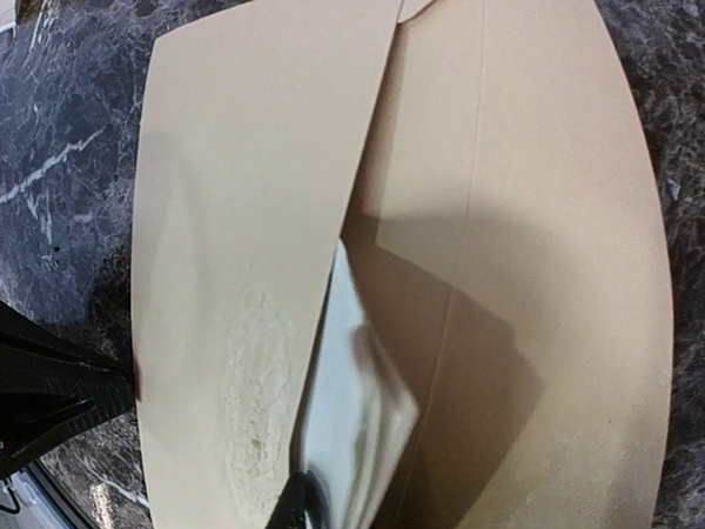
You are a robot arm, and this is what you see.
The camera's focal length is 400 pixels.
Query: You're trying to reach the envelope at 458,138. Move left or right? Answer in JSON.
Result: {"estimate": "right"}
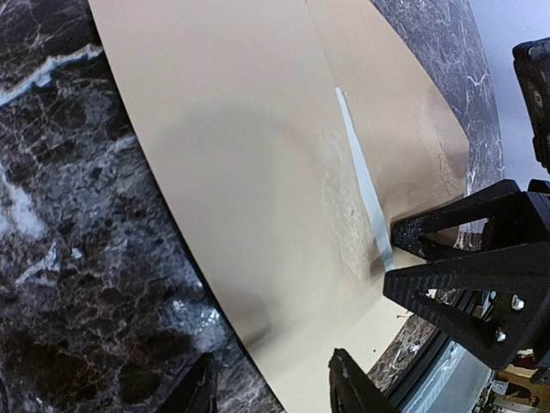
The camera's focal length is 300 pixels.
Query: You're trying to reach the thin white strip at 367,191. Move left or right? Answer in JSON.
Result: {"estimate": "right"}
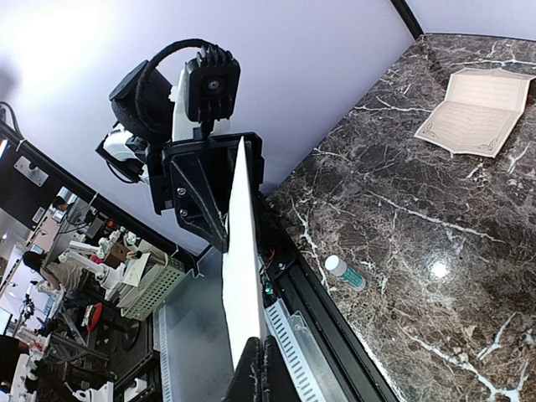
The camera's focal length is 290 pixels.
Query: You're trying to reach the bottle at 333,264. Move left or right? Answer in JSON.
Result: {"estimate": "right"}
